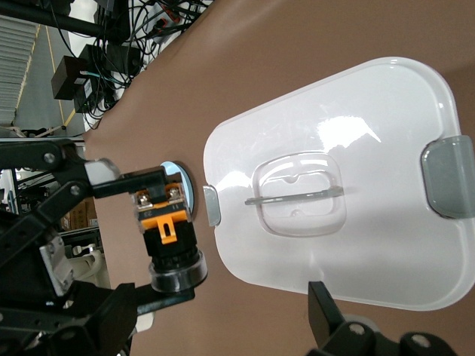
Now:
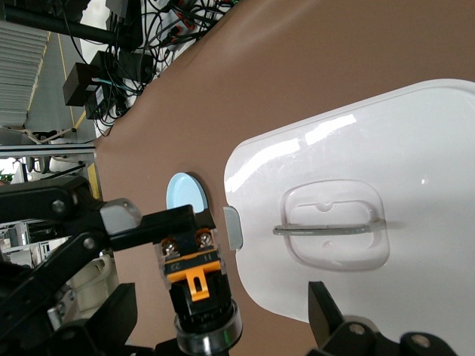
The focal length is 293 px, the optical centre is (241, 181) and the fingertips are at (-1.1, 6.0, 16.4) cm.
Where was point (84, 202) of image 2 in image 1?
[71, 157]
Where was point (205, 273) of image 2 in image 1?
[174, 221]
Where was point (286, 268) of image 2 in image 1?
[259, 239]
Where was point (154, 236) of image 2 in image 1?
[130, 186]
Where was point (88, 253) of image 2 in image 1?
[74, 199]
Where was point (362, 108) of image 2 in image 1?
[321, 86]
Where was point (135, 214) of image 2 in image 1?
[114, 170]
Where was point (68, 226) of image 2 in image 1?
[58, 176]
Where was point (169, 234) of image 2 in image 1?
[142, 185]
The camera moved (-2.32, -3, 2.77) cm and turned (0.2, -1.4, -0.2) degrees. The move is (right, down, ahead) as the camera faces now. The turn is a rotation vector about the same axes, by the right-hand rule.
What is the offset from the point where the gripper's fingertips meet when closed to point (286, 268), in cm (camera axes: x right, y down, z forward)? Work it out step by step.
In image 1: (259, 239)
Lens distortion: small
Corrected for the turn = (259, 239) rotated by (-0.2, 1.4, 0.2) degrees = (266, 240)
Disparity in y = 240 - 268 = -28 px
Pixels from centre = 240 - 181 = 59 px
Depth = (focal length * move down - pixels from centre * move ahead) / disparity = (293 * (-3) - 59 * 2.77) / (-28) = (-879 - 163.43) / (-28) = -1042.43 / (-28) = 37.2 cm
Right of the camera = (x - centre x) * depth / focal length = (286 - 241) * 37.2 / 293 = 5.7 cm
Down from the camera = (y - centre y) * depth / focal length = (268 - 181) * 37.2 / 293 = 11.0 cm
Offset = (right, down, depth) - fingertips = (5.7, 11.0, 37.2) - (-1.1, 6.0, 16.4) = (6.8, 5.0, 20.8) cm
Between the fingers? no
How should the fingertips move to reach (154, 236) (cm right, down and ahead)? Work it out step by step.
In image 1: (130, 186)
Lens distortion: small
Corrected for the turn = (130, 186) rotated by (-0.2, 1.4, 0.2) degrees = (138, 187)
Disparity in y = 187 - 236 = -49 px
Pixels from centre = 187 - 181 = 6 px
Depth = (focal length * move down - pixels from centre * move ahead) / disparity = (293 * (-3) - 6 * 2.77) / (-49) = (-879 - 16.62) / (-49) = -895.62 / (-49) = 18.3 cm
Right of the camera = (x - centre x) * depth / focal length = (154 - 241) * 18.3 / 293 = -5.4 cm
Down from the camera = (y - centre y) * depth / focal length = (236 - 181) * 18.3 / 293 = 3.4 cm
Offset = (right, down, depth) - fingertips = (-5.4, 3.4, 18.3) - (-1.1, 6.0, 16.4) = (-4.3, -2.6, 1.9) cm
Between the fingers? no
